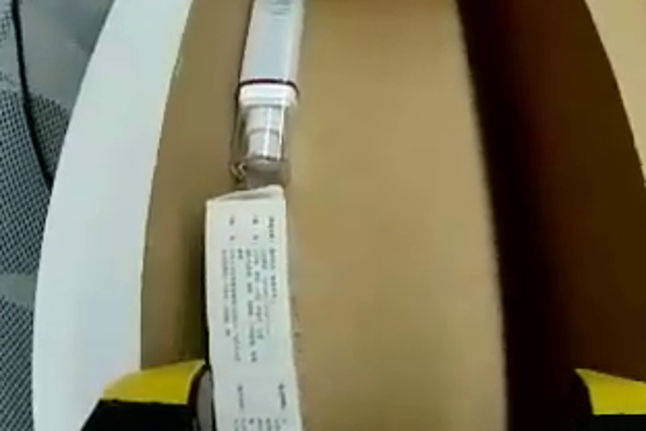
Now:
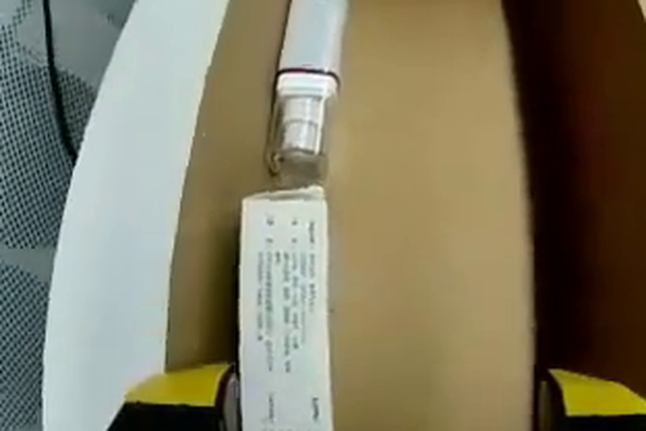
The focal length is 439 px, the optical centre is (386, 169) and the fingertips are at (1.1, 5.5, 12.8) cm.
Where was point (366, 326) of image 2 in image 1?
[332, 319]
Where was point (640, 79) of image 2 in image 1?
[587, 71]
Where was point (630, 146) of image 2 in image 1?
[581, 136]
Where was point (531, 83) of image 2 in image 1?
[486, 83]
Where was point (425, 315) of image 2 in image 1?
[390, 307]
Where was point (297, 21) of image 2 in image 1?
[256, 35]
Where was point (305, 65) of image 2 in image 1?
[265, 76]
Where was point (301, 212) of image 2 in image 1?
[261, 210]
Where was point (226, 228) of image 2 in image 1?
[192, 232]
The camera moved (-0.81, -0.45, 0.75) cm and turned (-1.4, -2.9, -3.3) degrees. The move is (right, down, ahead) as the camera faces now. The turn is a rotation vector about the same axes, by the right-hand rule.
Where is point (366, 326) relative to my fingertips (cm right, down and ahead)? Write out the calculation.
Same point in image 1: (332, 319)
Lens distortion: too large to triangulate
Depth by eye ≈ 17.8 cm
Right of the camera ≈ -0.9 cm
Down from the camera ≈ 6.7 cm
Offset = (right, down, depth) − fingertips = (-0.9, 6.7, 17.8) − (1.1, 5.5, 12.8) = (-2.0, 1.2, 5.0) cm
Would closing now pinch that exact spot? no
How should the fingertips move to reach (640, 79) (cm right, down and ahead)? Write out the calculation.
Same point in image 1: (587, 71)
Lens distortion: too large to triangulate
Depth by eye ≈ 14.8 cm
Right of the camera ≈ 9.9 cm
Down from the camera ≈ -3.5 cm
Offset = (right, down, depth) − fingertips = (9.9, -3.5, 14.8) − (1.1, 5.5, 12.8) = (8.8, -9.0, 2.0) cm
Would closing now pinch that exact spot? no
